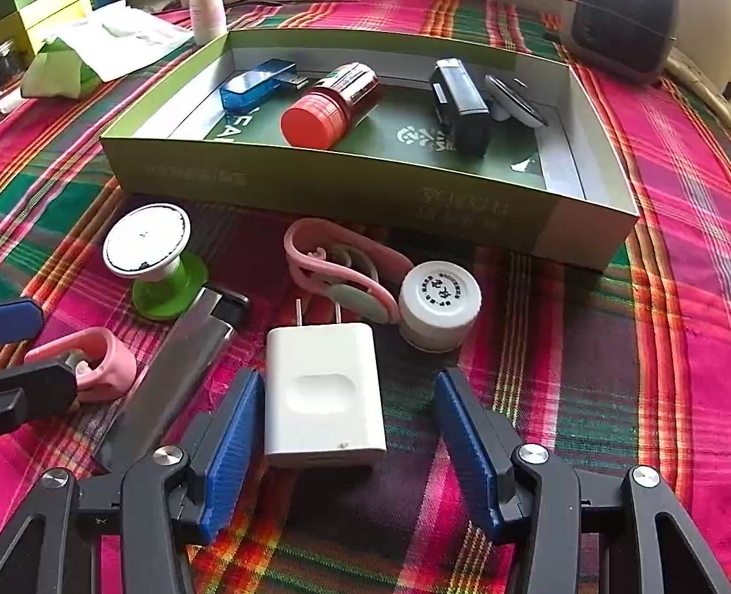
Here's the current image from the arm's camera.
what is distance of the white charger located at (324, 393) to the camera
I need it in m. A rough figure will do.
0.11

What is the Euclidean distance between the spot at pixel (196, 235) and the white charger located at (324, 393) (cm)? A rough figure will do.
10

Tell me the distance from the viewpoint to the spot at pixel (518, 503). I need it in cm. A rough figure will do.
7

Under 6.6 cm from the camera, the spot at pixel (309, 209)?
no

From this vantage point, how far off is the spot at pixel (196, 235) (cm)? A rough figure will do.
16

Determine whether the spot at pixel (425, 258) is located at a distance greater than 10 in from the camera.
no

